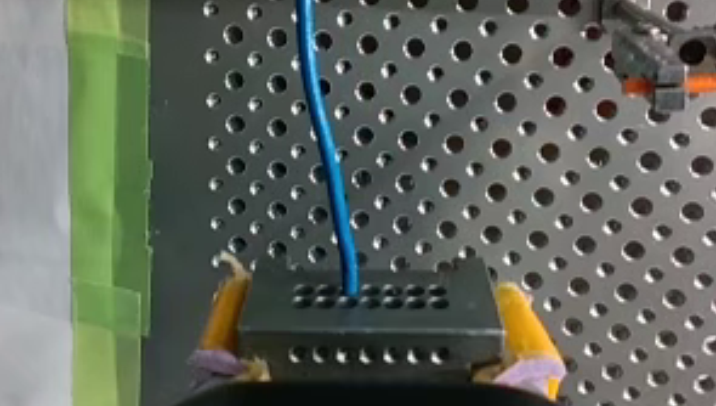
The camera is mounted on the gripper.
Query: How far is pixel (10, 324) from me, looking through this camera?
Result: The camera is 0.404 metres from pixel (10, 324).
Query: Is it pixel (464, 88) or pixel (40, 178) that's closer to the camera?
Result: Pixel (464, 88) is in front.
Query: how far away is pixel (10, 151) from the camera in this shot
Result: Approximately 0.368 metres.
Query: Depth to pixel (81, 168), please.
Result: Roughly 0.359 metres from the viewpoint.
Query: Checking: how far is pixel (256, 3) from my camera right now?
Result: Approximately 0.314 metres.
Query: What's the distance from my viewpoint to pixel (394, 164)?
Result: The depth is 0.325 metres.
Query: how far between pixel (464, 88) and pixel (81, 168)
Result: 0.190 metres
